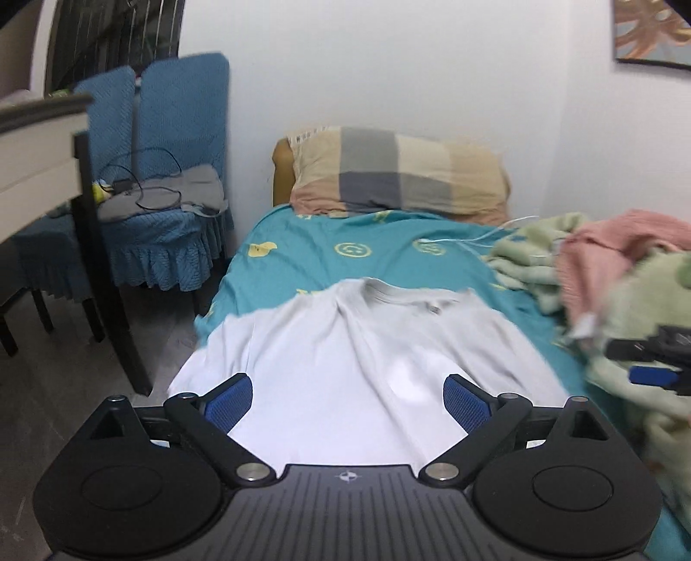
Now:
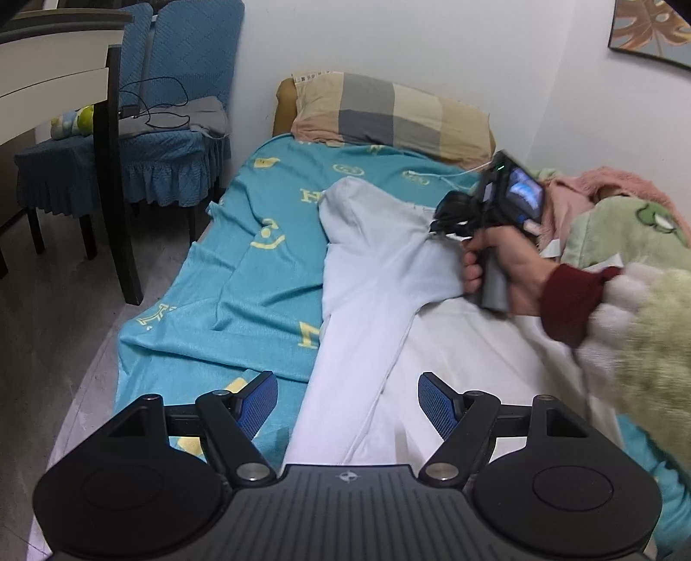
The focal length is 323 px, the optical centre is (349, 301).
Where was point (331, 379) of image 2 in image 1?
out of view
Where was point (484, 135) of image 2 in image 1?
[498, 179]
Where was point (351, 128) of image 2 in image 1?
[354, 193]
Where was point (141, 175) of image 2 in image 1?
[138, 258]
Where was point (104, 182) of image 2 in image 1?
[93, 278]
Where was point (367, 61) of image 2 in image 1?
[365, 110]
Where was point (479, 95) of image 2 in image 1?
[488, 133]
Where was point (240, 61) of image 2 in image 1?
[232, 123]
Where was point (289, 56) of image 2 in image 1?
[282, 114]
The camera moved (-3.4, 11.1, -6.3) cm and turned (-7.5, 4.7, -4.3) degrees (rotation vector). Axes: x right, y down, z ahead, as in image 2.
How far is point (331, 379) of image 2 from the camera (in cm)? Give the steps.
Match in image 1: out of view, so can't triangulate
Depth by eye ≈ 24.7 cm
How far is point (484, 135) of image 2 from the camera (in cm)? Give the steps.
Match in image 1: (498, 179)
Lens distortion: too large to triangulate
Depth by eye ≈ 99.2 cm
